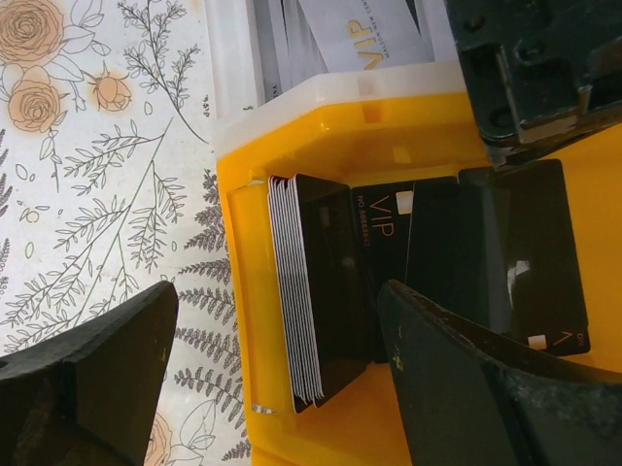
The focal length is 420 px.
(1) depth check: pixel (x=106, y=357) beyond pixel (x=221, y=76)? Yes or no?
Solution: No
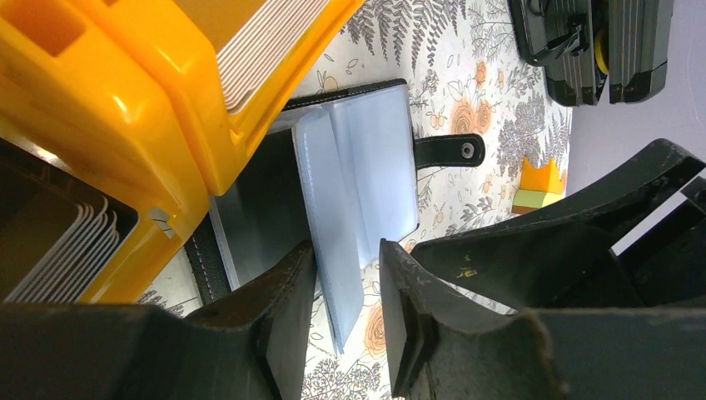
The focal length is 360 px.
(2) depth check: pixel (x=644, y=211) beyond pixel (x=53, y=210)? Yes or no?
Solution: Yes
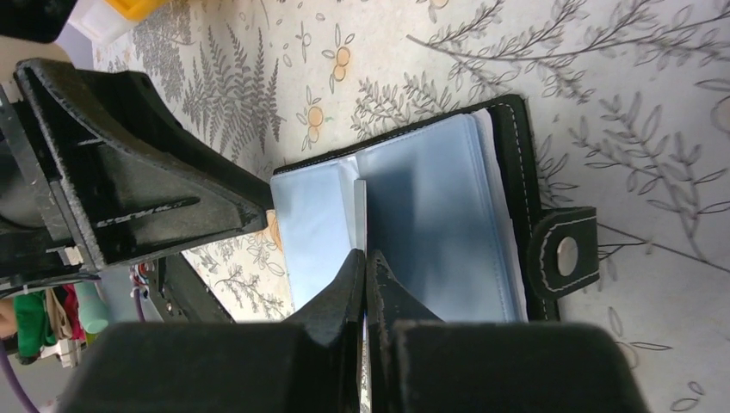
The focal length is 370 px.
(3) depth check: pixel (x=496, y=102) beyond pixel (x=198, y=212)? Yes or no?
Solution: No
